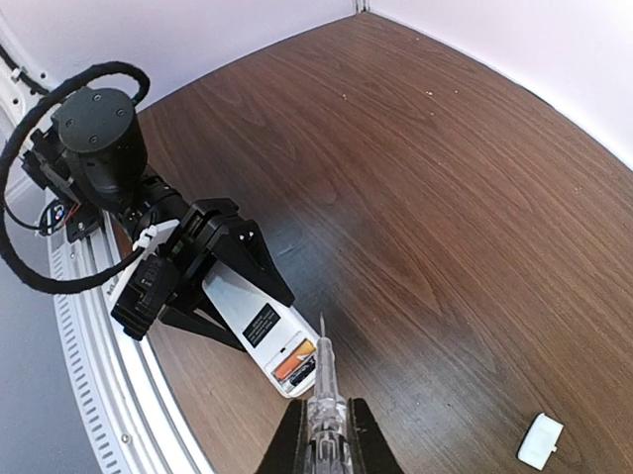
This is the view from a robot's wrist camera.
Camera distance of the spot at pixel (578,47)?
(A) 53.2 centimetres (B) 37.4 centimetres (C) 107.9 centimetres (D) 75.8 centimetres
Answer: B
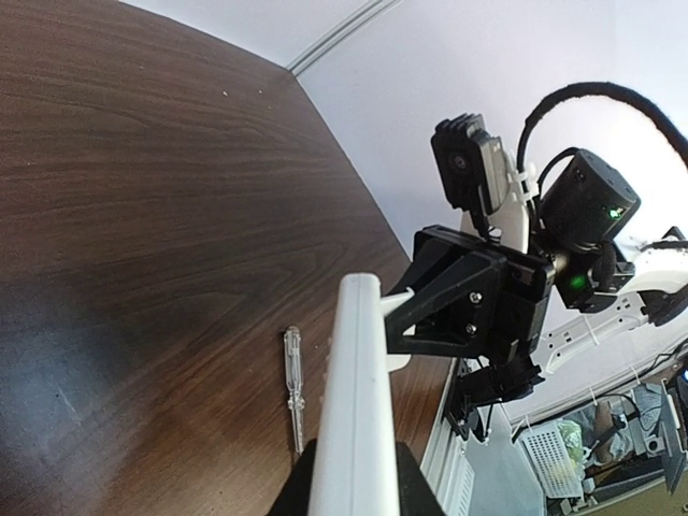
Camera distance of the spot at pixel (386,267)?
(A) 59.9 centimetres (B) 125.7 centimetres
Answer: A
